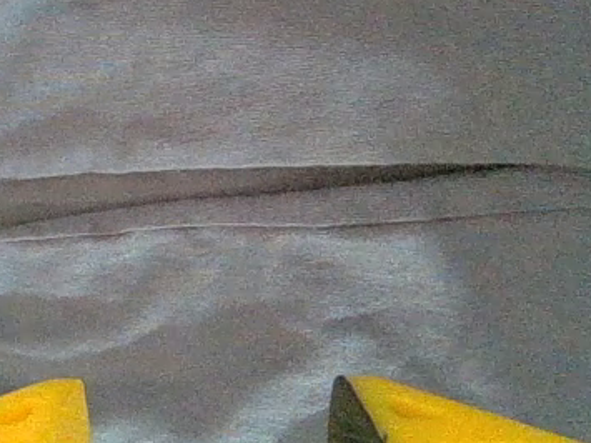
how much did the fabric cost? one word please unknown
Tell me how far into the scene the surface at (x=183, y=382) sits, measured from the camera. Answer in a sentence. In this image, the depth of the surface at (x=183, y=382) is roughly 9.0 in.
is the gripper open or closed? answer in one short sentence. the gripper is open.
How far away does the point located at (x=257, y=64) sit from the point where this was shot? Answer in a sentence. From the viewpoint of this photo, the point located at (x=257, y=64) is 7.1 in away.
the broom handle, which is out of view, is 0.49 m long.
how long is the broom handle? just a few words 0.49 m long
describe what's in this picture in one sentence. a close-up of greyish fabric with a long fold running across it, with two yellow gripper fingers poking in at the bottom edge.
Which one is more distant from the lens: the surface at (x=432, y=90) or the surface at (x=270, y=360)? Answer in a sentence. Of the surface at (x=432, y=90) and the surface at (x=270, y=360), the more remote from the camera is the surface at (x=270, y=360).
